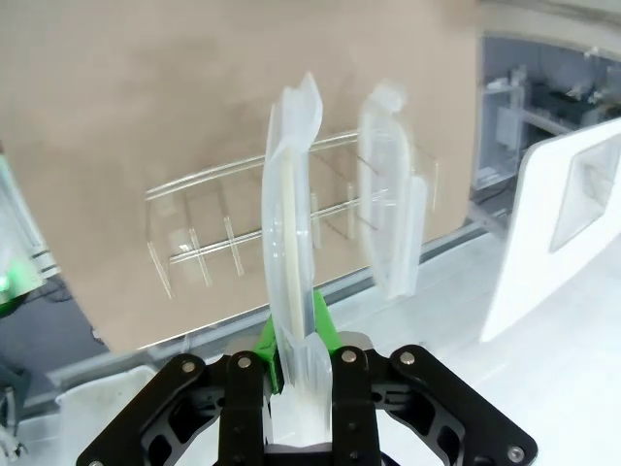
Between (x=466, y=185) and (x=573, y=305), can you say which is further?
(x=573, y=305)

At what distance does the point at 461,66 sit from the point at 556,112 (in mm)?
1561

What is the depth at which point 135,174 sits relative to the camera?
1.073 feet

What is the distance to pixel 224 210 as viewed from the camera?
39.1cm

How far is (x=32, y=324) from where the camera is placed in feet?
3.951

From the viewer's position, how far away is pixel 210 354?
156.0 centimetres

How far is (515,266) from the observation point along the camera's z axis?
756 mm

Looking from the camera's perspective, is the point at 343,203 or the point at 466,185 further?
the point at 466,185

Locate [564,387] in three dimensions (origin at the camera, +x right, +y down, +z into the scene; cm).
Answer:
(109.4, 63.7, 114.7)

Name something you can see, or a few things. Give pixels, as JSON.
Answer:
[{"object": "wire rack", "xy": [245, 237]}]

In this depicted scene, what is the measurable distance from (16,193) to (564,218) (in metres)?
1.155

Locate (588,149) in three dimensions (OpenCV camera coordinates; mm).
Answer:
(689, -227, 660)

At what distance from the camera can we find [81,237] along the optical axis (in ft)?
1.084

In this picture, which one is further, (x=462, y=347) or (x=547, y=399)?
(x=462, y=347)

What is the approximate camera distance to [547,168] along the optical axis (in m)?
0.620

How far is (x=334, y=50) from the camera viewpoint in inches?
13.50

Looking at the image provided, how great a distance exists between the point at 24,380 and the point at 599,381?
107.96 inches

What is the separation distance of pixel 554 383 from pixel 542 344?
21.6 centimetres
